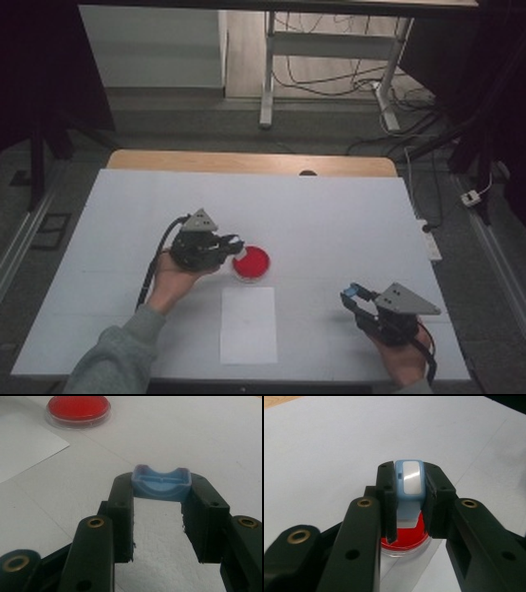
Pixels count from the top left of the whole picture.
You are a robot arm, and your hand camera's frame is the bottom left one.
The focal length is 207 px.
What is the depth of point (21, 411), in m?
0.266
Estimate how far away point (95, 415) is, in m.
0.249
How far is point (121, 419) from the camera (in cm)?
27.3
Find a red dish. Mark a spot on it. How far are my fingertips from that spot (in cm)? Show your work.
Where the fingertips would meet: pixel (156, 490), depth ≈ 11.2 cm
Red dish: pixel (79, 405), depth ≈ 26.4 cm
Forward = object depth − fingertip depth = 26.4 − 11.2 = 15.2 cm
Right of the fingertips ≈ -8.7 cm
Down from the fingertips ≈ -10.0 cm
Distance = √(forward² + right² + down²) = √(15.2² + (-8.7)² + (-10.0)²) = 20.2 cm
